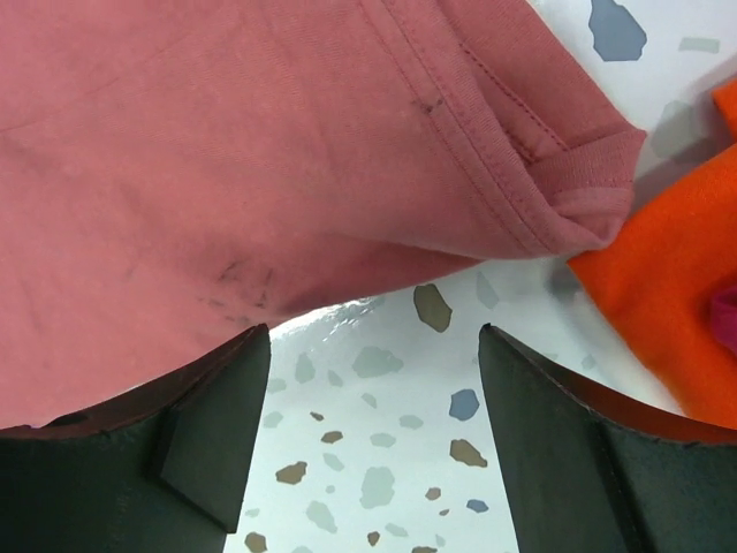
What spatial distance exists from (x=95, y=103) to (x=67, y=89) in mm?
10

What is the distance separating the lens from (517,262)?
158mm

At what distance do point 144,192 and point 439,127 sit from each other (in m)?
0.109

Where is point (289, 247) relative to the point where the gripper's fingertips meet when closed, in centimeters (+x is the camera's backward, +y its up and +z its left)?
(-1.3, 3.1, 3.0)

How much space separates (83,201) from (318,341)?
10.4cm

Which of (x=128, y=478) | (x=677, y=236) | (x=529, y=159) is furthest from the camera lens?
(x=529, y=159)

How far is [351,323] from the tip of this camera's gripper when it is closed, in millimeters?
28

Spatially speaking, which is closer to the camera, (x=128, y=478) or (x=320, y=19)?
(x=128, y=478)

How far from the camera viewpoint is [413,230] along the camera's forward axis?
0.146 meters

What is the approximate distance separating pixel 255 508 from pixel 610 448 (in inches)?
8.07

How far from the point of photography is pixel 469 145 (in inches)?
4.95

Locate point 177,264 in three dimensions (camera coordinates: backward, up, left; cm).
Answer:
(-17.3, 0.7, 7.6)

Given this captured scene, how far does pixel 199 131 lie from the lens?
15.2 centimetres

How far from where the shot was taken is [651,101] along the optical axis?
0.438 feet

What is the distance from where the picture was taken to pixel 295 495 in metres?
0.218

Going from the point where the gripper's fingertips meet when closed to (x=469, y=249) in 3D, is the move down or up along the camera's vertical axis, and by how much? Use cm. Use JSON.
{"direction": "up", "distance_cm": 2.9}

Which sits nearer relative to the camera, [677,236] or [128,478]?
[128,478]

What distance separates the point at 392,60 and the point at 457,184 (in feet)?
0.129

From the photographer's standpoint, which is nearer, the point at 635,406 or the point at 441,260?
the point at 635,406

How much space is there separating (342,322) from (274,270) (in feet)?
0.108

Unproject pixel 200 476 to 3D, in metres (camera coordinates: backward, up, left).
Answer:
(-0.093, -0.040, 0.037)

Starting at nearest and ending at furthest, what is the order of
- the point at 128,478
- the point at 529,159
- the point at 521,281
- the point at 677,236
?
the point at 128,478
the point at 677,236
the point at 529,159
the point at 521,281

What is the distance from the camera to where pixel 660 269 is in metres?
0.118

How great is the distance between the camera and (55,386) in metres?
0.204

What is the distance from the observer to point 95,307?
0.611ft

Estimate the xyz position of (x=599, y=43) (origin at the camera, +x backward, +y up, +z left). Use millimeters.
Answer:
(-130, 70, -64)

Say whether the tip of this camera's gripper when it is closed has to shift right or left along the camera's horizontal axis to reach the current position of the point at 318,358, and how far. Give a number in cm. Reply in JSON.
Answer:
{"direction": "left", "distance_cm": 2.3}
